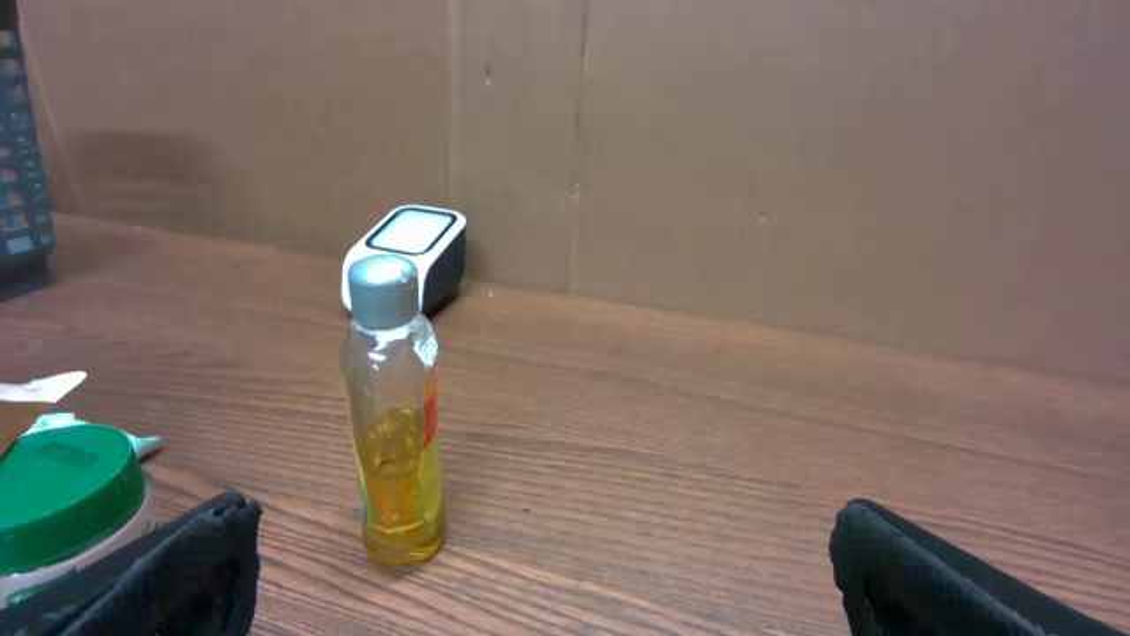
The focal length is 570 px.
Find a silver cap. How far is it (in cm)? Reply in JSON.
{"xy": [382, 274], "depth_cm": 25.3}
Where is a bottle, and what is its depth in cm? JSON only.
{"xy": [391, 350], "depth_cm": 26.0}
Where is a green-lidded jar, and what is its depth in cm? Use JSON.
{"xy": [76, 502], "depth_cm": 22.9}
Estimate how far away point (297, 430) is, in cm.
40.6
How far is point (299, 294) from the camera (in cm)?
61.7
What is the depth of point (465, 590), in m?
0.30
